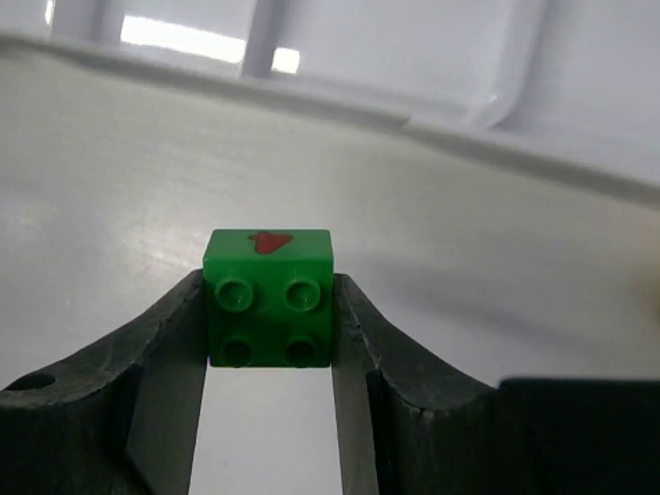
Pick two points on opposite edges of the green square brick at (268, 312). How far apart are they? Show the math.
Actual span ≈ 3.6 cm
Edge pixels: (268, 230), (268, 366)
Span in the image = 366 − 230 = 136 px
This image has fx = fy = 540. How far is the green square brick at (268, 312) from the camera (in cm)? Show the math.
Distance = focal length × actual span ÷ span in the image = 540 × 3.6 ÷ 136 = 14.3 cm
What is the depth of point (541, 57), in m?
0.227
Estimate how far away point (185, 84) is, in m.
0.248
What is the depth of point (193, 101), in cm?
24.9
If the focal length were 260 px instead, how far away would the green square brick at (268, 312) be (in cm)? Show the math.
Distance = focal length × actual span ÷ span in the image = 260 × 3.6 ÷ 136 = 6.9 cm
